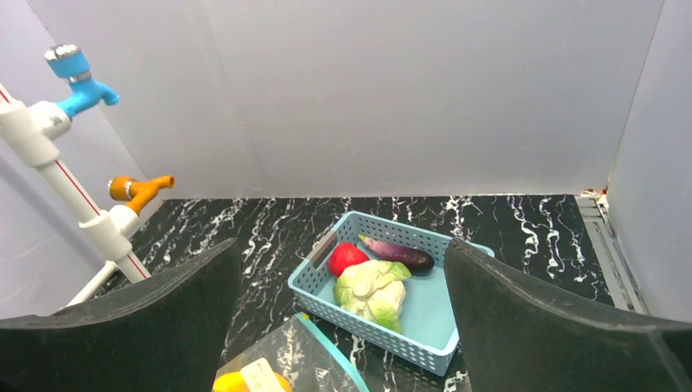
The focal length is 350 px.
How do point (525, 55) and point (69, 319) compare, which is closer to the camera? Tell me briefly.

That would be point (69, 319).

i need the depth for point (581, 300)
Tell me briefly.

Point (581, 300) sits about 8.4 cm away.

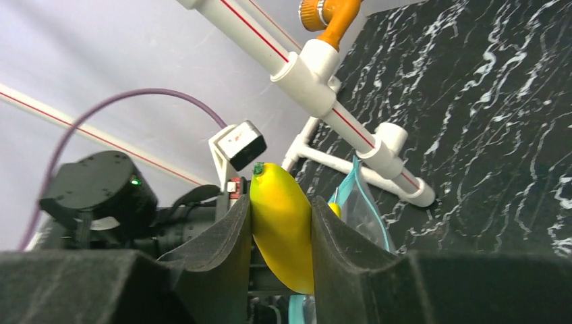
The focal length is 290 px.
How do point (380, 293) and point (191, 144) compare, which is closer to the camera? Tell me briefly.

That would be point (380, 293).

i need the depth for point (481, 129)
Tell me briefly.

Point (481, 129) sits about 44.2 cm away.

